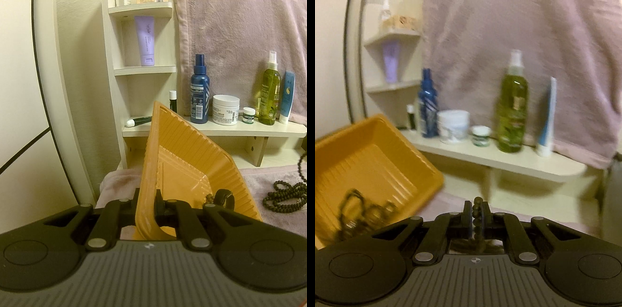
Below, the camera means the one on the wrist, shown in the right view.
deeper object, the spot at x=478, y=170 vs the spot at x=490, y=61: The spot at x=478, y=170.
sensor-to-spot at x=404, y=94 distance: 444 mm.
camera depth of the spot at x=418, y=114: 421 mm.
